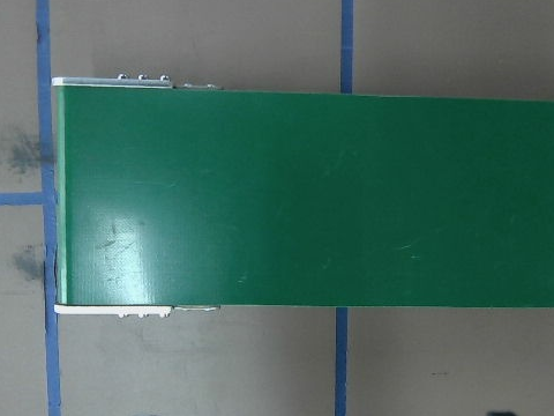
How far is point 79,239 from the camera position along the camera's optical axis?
367 millimetres

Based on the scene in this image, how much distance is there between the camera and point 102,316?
1.448 feet

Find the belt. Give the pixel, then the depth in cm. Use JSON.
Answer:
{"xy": [353, 199], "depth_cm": 37.9}

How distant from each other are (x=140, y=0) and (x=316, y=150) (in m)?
0.194

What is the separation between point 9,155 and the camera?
0.432m

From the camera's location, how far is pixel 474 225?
1.264 feet

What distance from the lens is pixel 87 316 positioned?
17.34 inches

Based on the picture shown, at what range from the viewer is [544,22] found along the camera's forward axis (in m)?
0.453

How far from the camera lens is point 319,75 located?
44.3cm

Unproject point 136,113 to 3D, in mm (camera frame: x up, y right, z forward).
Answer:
(64, -95, 367)

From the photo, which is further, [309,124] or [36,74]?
[36,74]

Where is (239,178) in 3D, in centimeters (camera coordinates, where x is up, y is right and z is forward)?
(2.0, -2.6, 37.4)

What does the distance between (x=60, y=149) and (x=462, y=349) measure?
361 millimetres

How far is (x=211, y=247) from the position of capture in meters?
0.374

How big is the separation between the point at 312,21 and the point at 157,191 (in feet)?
0.631

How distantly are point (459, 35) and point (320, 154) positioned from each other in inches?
6.96

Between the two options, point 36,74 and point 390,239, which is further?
point 36,74

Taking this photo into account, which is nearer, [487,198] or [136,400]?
[487,198]
